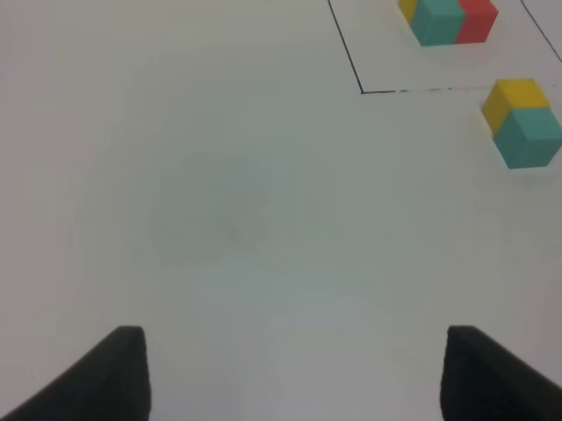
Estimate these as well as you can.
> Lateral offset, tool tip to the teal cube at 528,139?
right 20 centimetres
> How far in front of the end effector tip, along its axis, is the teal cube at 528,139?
34 centimetres
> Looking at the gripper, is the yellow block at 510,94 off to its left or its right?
right
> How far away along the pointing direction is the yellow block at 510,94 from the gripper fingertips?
39 centimetres
